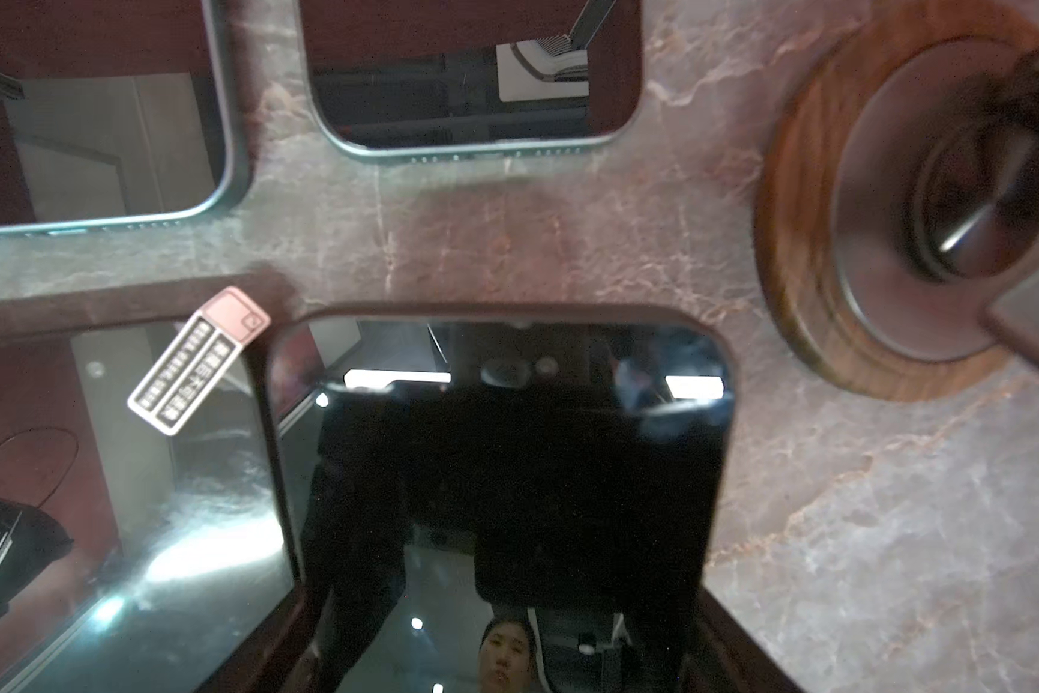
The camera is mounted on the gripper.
- What's the straight distance from the tiny label @ [230, 319] over to the phone @ [438, 81]? Give it in centimetres. No need to be exact.
= 6
- At what distance from the camera does the phone @ [438, 81] appear? Give it in centimetres. No need to be exact.
= 8
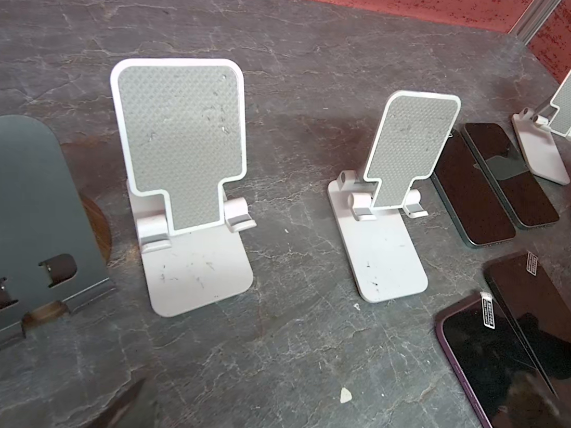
- What's the straight distance from the small white label @ [485, 297] over to the white phone stand @ [177, 98]? Give it in centimetres. No need to be exact.
= 28
- At what distance from the camera does the dark phone @ [489, 358] appear? Give it in centimetres. No need to be exact.
= 28
